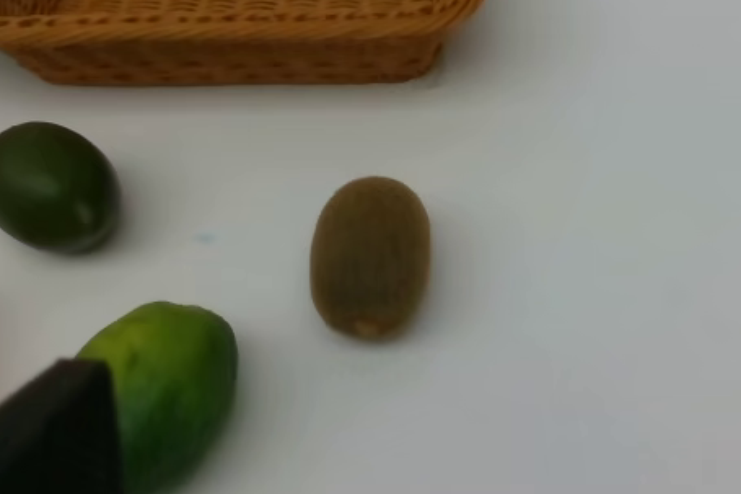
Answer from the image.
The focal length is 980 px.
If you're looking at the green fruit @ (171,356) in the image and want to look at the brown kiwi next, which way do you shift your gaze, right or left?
right

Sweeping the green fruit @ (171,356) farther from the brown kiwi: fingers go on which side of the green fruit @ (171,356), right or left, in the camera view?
right

